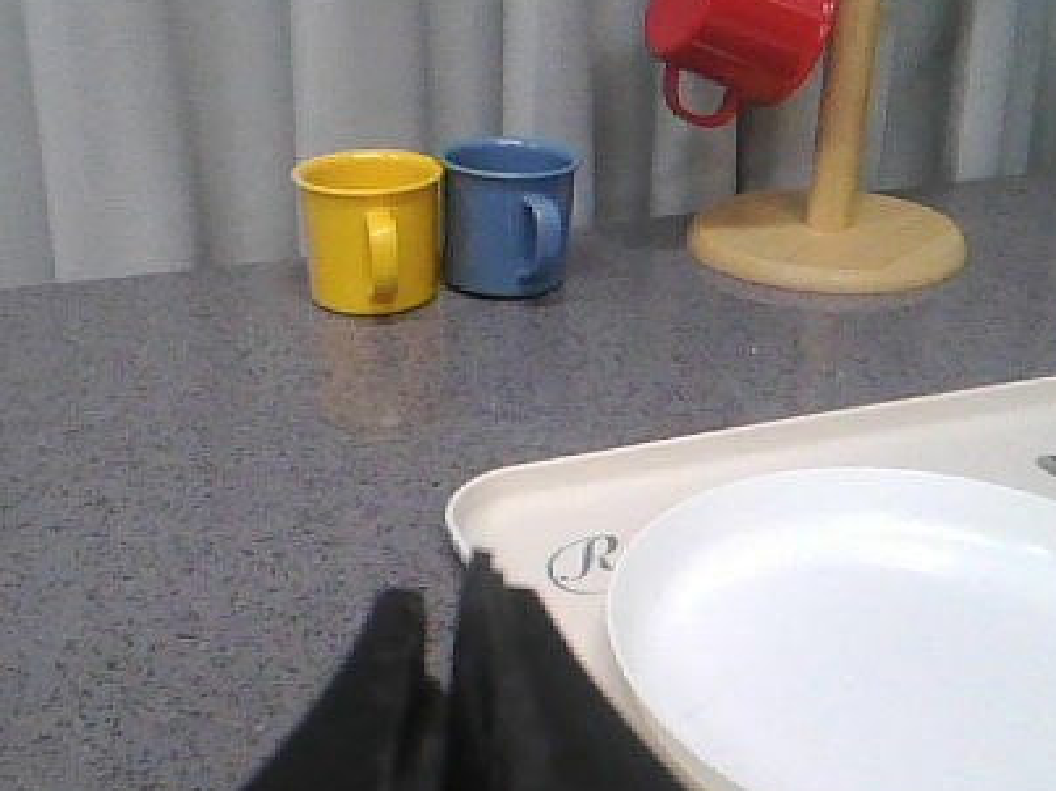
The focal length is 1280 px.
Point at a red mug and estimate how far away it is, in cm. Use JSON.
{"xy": [737, 11], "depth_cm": 62.0}
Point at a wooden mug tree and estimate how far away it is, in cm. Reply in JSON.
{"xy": [837, 237], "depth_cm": 70.9}
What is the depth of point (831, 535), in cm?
43.6
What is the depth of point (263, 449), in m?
0.517
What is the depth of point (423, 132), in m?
0.728
